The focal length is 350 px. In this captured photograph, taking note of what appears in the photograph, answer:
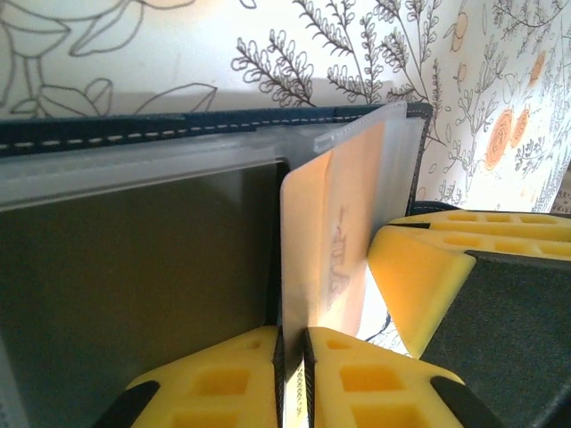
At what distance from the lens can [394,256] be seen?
0.362ft

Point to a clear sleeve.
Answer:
(348, 178)

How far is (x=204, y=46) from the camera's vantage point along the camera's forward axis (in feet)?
0.216

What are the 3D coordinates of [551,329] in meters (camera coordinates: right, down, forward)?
(0.063, 0.027, 0.082)

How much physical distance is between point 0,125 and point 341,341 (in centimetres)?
7.4

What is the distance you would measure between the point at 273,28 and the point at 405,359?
75mm

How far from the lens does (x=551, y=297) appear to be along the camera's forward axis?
0.081 meters

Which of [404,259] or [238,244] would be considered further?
[404,259]

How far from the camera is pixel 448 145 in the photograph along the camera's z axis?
16.2 cm

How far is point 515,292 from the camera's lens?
0.085 m

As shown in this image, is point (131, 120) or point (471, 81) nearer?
point (131, 120)

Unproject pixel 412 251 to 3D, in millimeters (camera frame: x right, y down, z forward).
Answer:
(37, 11, 103)

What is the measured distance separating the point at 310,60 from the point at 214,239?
50 millimetres

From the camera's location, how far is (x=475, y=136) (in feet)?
0.603

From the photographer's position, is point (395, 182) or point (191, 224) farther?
point (395, 182)

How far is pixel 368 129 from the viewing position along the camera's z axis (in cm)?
9.7

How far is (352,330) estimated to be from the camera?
134mm

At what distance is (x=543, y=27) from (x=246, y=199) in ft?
0.758
